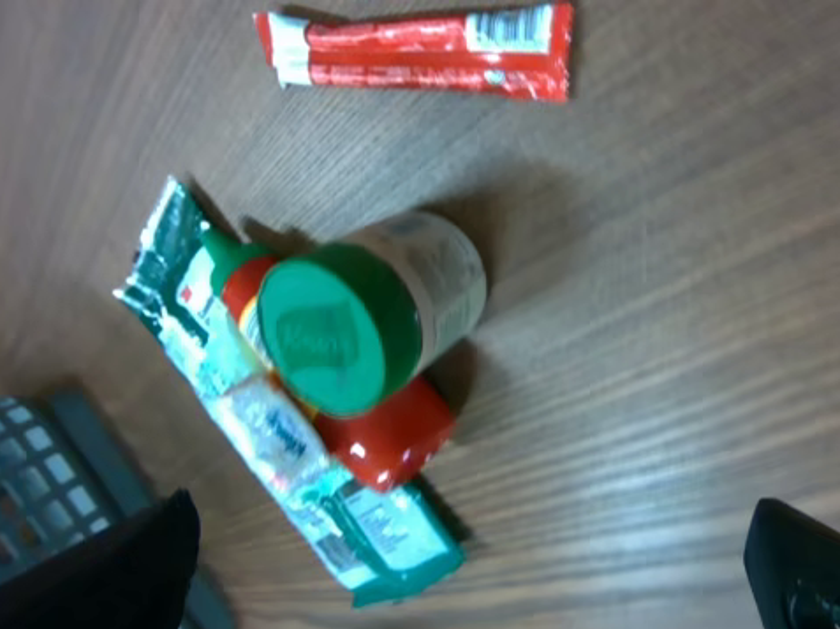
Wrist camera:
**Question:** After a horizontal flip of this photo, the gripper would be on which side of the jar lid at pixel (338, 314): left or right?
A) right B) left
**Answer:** B)

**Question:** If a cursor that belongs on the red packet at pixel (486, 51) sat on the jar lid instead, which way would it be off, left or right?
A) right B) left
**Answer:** B)

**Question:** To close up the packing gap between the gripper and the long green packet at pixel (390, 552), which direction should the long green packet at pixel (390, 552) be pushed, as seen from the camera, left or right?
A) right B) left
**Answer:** A)

